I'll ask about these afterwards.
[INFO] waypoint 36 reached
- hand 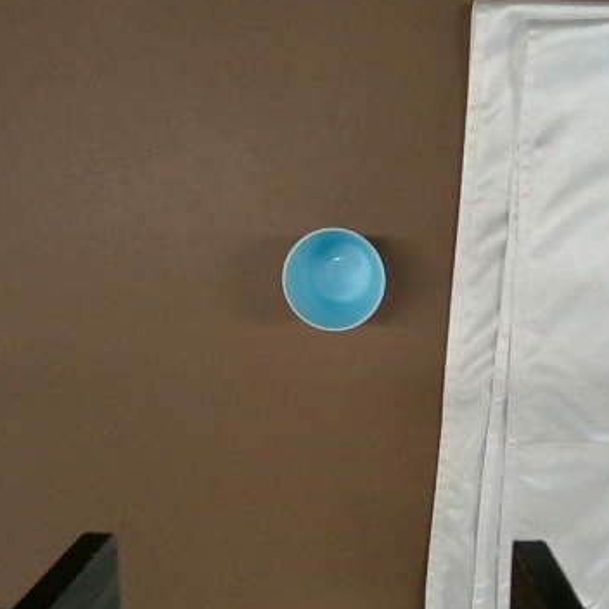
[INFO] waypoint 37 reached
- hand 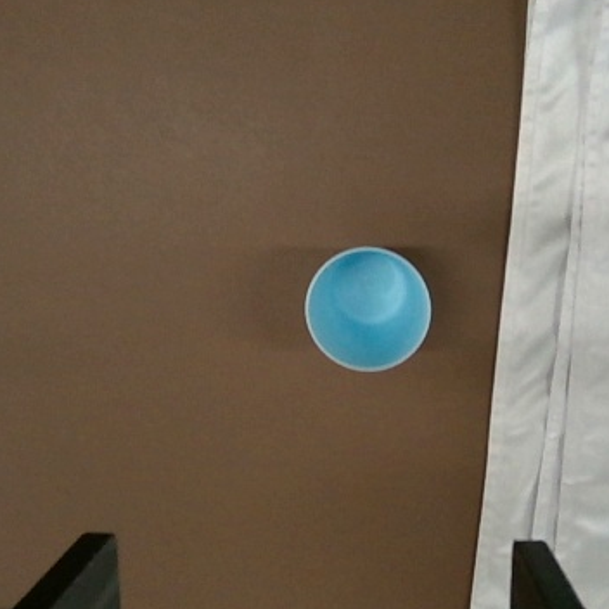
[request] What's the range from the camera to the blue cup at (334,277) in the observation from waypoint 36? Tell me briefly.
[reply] Maybe 57.3 centimeters.
